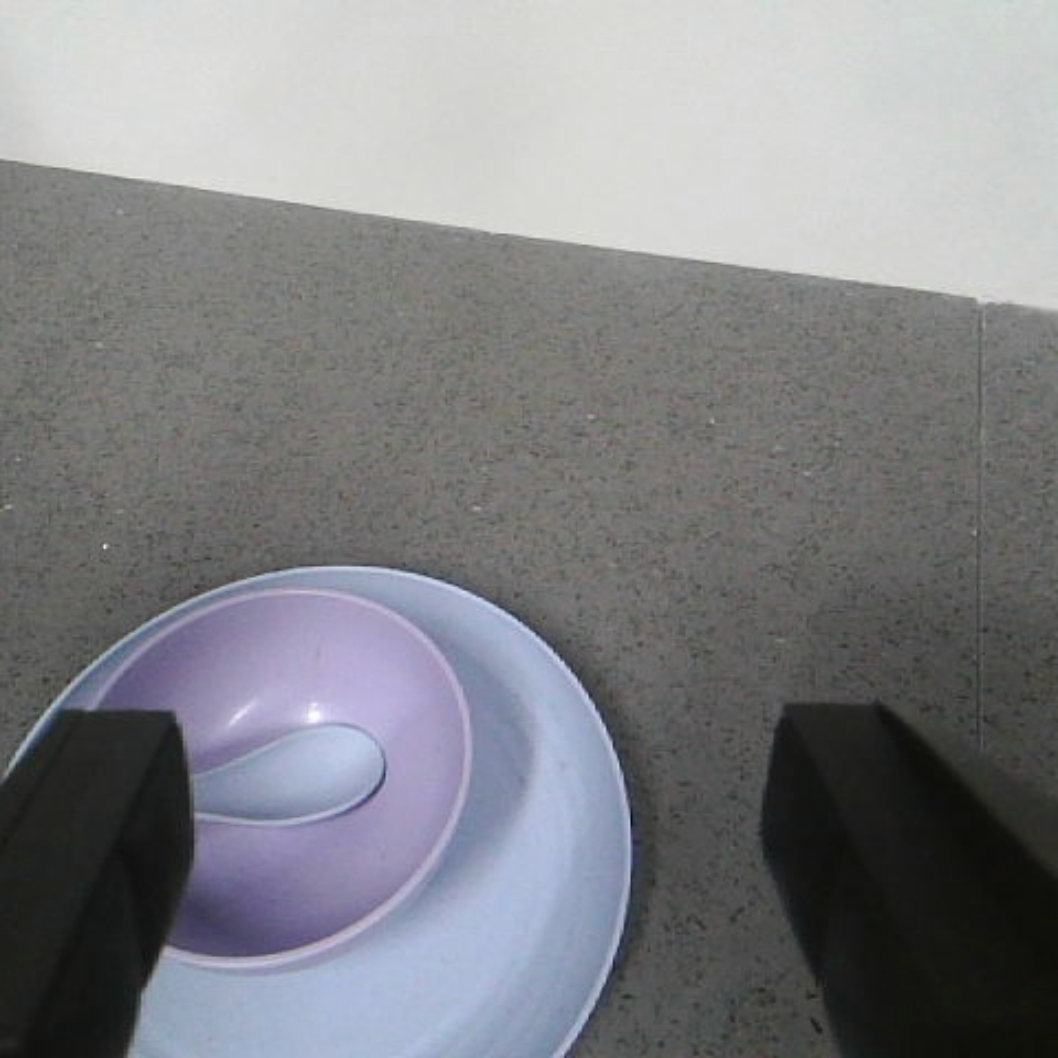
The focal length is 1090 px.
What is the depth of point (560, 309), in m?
0.60
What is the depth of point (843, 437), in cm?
52.5
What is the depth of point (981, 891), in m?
0.09
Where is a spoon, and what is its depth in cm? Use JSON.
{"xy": [316, 772], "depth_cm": 40.0}
